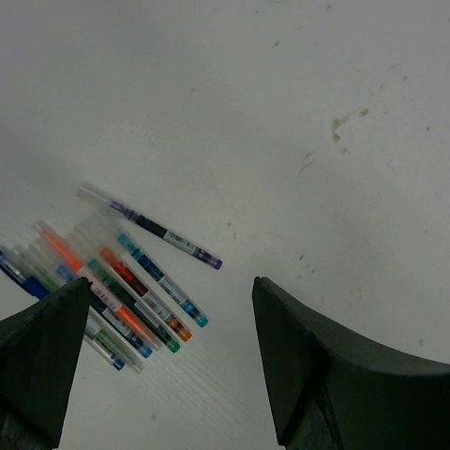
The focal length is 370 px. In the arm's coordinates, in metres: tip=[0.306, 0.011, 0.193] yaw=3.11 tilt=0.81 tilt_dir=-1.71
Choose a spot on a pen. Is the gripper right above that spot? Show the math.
Pen: pixel (75, 238)
Where the gripper would land: (159, 248)
Error right in the picture ≈ -0.072 m
Error up in the picture ≈ 0.009 m
Picture right, in the arm's axes = (cos(yaw), sin(yaw)) = (cos(3.11), sin(3.11)) = (-1.000, 0.032)
Picture up, in the arm's axes = (-sin(yaw), cos(yaw)) = (-0.032, -1.000)
Move = error right · picture right + error up · picture up = -0.072 · (-1.000, 0.032) + 0.009 · (-0.032, -1.000) = (0.072, -0.011) m
Target = tip + move = (0.306, 0.011) + (0.072, -0.011) = (0.378, 0.000) m
Distance to move = √(0.072² + (-0.011)²) = 0.073 m
Lined up (within 0.02 m)? 0.073 ≥ 0.02, so no
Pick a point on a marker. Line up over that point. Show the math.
Marker: pixel (90, 192)
Where the gripper would land: (159, 248)
Error right in the picture ≈ -0.060 m
Error up in the picture ≈ 0.049 m
Picture right, in the arm's axes = (cos(yaw), sin(yaw)) = (cos(3.11), sin(3.11)) = (-1.000, 0.032)
Picture up, in the arm's axes = (-sin(yaw), cos(yaw)) = (-0.032, -1.000)
Move = error right · picture right + error up · picture up = -0.060 · (-1.000, 0.032) + 0.049 · (-0.032, -1.000) = (0.058, -0.051) m
Target = tip + move = (0.306, 0.011) + (0.058, -0.051) = (0.364, -0.040) m
Distance to move = √(0.058² + (-0.051)²) = 0.077 m
Lined up before the move (within 0.02 m)? 0.077 ≥ 0.02, so no
